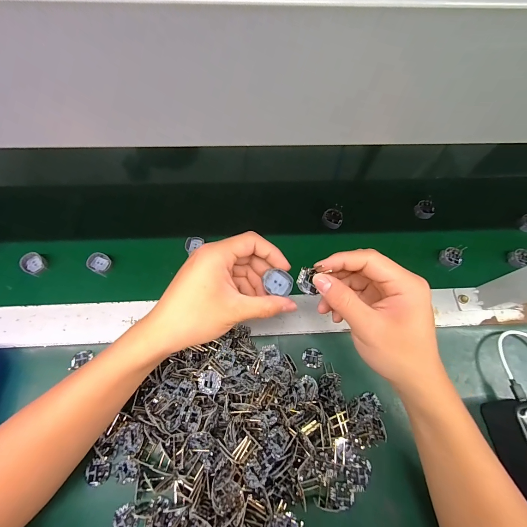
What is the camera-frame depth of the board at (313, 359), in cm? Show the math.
Opposite edges: (301, 358), (322, 358)
Actual size across the view ≈ 2.5 cm
Apparent size = 322 - 301 = 21 px
Focal length ≈ 280 px
Distance from the camera = focal length * actual size / apparent size = 280 * 2.5 / 21 = 33.3 cm
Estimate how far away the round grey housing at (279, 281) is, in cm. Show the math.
Opposite edges: (262, 282), (293, 282)
Actual size across the view ≈ 2.9 cm
Apparent size = 293 - 262 = 31 px
Distance from the camera = focal length * actual size / apparent size = 280 * 2.9 / 31 = 26.2 cm
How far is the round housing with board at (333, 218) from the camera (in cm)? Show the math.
Opposite edges: (336, 204), (336, 229)
Actual size across the view ≈ 3.8 cm
Apparent size = 229 - 204 = 25 px
Distance from the camera = focal length * actual size / apparent size = 280 * 3.8 / 25 = 42.6 cm
